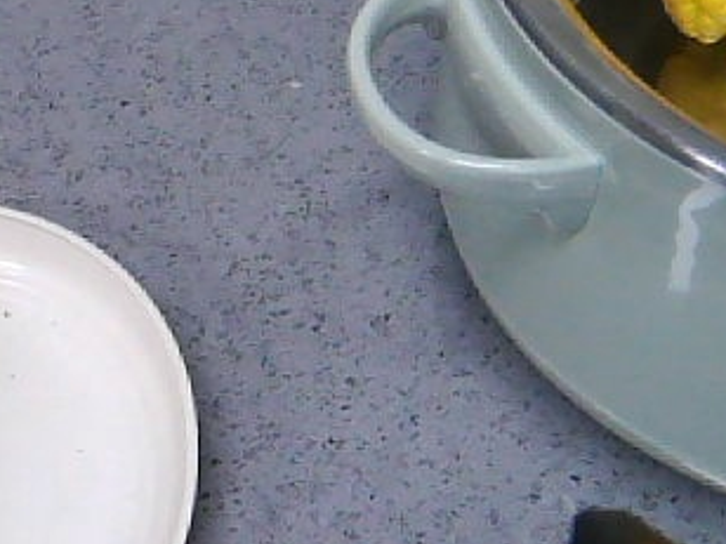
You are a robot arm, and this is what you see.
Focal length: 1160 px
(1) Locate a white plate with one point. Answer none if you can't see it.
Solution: <36, 427>
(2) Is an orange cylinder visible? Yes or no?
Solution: no
